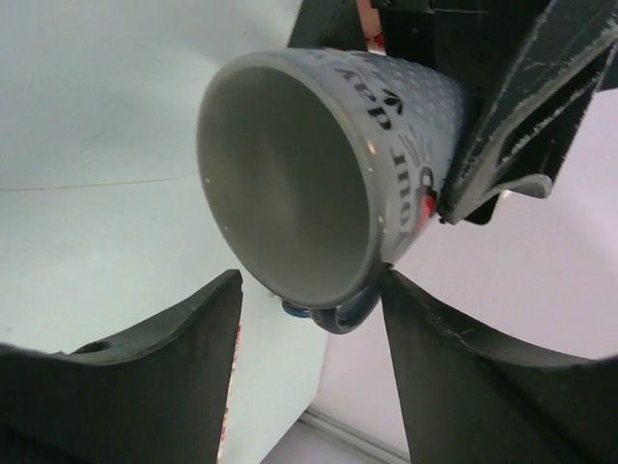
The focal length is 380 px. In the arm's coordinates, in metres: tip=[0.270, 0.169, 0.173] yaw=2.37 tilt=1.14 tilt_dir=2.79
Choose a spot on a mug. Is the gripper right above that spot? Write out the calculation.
Mug: at (326, 147)
Going straight down, the gripper lands at: (64, 205)
Offset right in the image ≈ 0.011 m
Offset up in the image ≈ 0.049 m
Image right, in the arm's axes = (cos(yaw), sin(yaw)) = (cos(2.37), sin(2.37)) = (-0.717, 0.697)
Image up, in the arm's axes = (-sin(yaw), cos(yaw)) = (-0.697, -0.717)
Move = offset right * image right + offset up * image up = 0.011 * (-0.717, 0.697) + 0.049 * (-0.697, -0.717) = (-0.042, -0.027) m
New position = tip + move = (0.270, 0.169) + (-0.042, -0.027) = (0.228, 0.142) m
Length of the move = sqrt((-0.042)^2 + (-0.027)^2) = 0.050 m
Lined up (within 0.02 m)? 0.050 >= 0.02, so no
